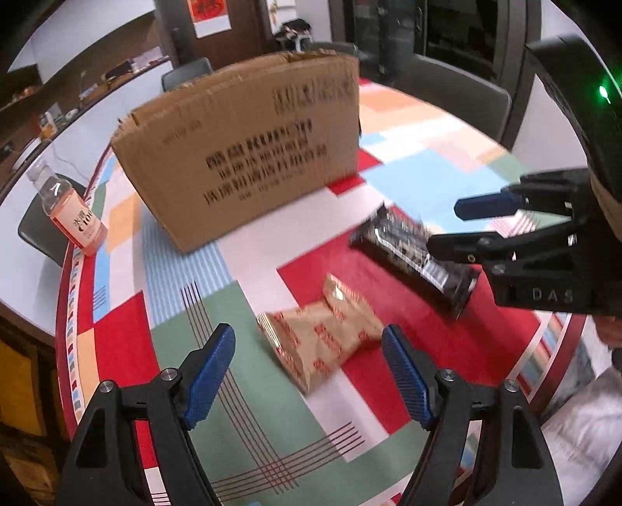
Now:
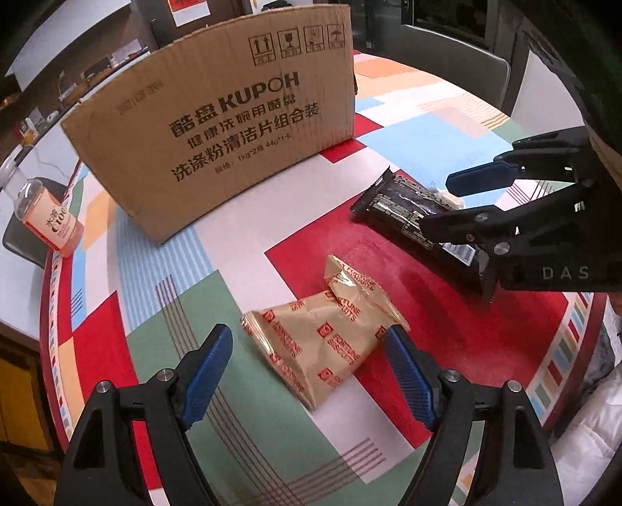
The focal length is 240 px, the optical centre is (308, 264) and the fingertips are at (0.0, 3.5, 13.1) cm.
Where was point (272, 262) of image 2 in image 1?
[282, 277]
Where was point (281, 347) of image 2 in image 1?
[286, 341]
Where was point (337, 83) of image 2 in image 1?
[344, 128]
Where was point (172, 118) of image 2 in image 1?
[207, 153]
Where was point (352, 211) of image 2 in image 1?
[349, 239]
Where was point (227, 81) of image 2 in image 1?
[253, 125]
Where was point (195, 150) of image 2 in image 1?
[224, 180]
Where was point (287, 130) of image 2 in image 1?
[300, 167]
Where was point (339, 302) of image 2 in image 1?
[332, 310]
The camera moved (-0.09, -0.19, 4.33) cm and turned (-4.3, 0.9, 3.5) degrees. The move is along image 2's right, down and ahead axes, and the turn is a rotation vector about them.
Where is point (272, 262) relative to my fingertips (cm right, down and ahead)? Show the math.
Match in image 1: (282, 277)
Lens distortion: small
Corrected for the turn = (282, 277) rotated by (4.3, -0.9, -3.5) degrees = (279, 261)
Parallax in x = 279 - 272 = 7 px, too small to triangulate
Depth ≈ 17.6 cm
Right of the camera = (x - centre x) * depth / focal length = (272 - 308) * 17.6 / 240 = -2.6 cm
Down from the camera = (y - centre y) * depth / focal length = (262 - 264) * 17.6 / 240 = -0.1 cm
From the fingertips = (right, down, depth) - fingertips = (-2.6, -0.1, 17.6) - (0.0, 3.5, 13.1) = (-2.6, -3.6, 4.5) cm
Is that point where the fingertips would close? no
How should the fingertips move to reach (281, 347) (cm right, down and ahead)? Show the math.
Match in image 1: (286, 341)
Lens distortion: small
Corrected for the turn = (286, 341) rotated by (4.3, -0.9, -3.5) degrees = (287, 323)
Parallax in y = 323 - 347 = -24 px
Pixels from centre = 323 - 264 = 59 px
Depth = (focal length * move down - pixels from centre * move ahead) / parallax = (240 * (-0.19) - 59 * 4.33) / (-24) = (-45.6 - 255.47) / (-24) = -301.07 / (-24) = 12.5 cm
Right of the camera ≈ -1.5 cm
Down from the camera ≈ 4.5 cm
From the fingertips = (right, down, depth) - fingertips = (-1.5, 4.5, 12.5) - (0.0, 3.5, 13.1) = (-1.5, 1.0, -0.6) cm
Is that point where the fingertips would close? yes
